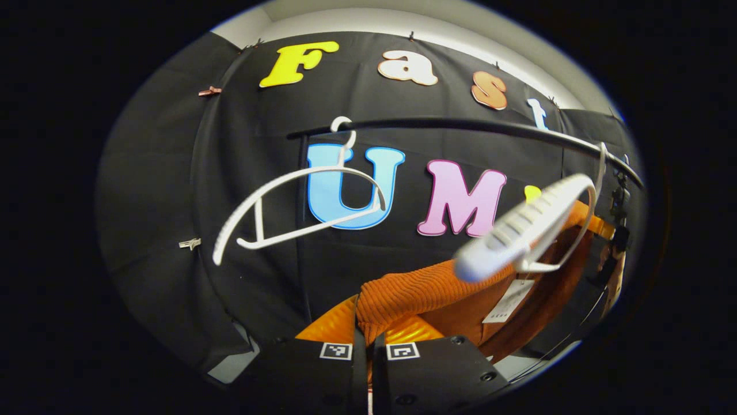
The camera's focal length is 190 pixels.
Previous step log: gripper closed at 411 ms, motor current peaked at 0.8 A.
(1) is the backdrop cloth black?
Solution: Yes, the cloth behind everything is black.
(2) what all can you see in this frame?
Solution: White hangers, a dark rail, an orange ribbed garment with a tag, colorful letters and small clips on a black cloth backdrop, and the gripper with printed markers.
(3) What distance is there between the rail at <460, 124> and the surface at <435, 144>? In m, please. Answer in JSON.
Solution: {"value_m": 0.459}
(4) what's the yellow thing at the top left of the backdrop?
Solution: It's a yellow letter F.
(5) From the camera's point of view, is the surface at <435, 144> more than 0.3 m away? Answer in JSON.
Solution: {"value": true}
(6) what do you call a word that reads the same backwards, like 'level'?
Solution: It's called a palindrome.
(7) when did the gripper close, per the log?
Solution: At 411 ms.
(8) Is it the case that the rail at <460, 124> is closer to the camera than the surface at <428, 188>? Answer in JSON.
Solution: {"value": true}
